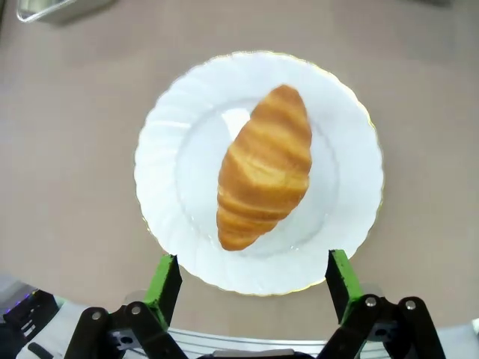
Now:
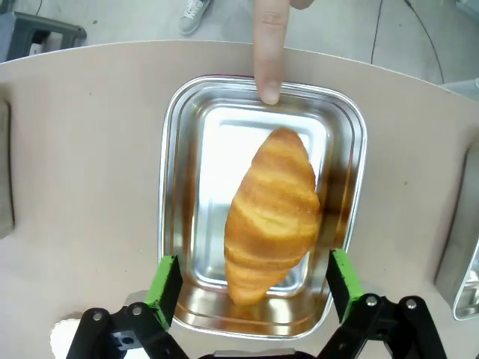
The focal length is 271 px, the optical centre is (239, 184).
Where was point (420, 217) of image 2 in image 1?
out of view
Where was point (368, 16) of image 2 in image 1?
out of view
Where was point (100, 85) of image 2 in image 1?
out of view
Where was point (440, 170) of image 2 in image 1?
out of view
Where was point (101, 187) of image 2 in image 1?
out of view
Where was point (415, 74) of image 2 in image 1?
out of view
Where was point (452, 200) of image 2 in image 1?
out of view
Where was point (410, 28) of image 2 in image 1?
out of view
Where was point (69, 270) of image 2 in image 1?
[202, 0]
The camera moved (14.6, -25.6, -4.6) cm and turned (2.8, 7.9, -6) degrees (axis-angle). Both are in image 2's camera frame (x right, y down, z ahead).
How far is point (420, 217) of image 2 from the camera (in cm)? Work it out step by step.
Same point in image 1: out of view, so can't triangulate
Depth by eye ≈ 21.7 cm
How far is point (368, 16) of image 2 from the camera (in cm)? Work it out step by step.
Same point in image 1: out of view, so can't triangulate
Depth by eye ≈ 90.6 cm
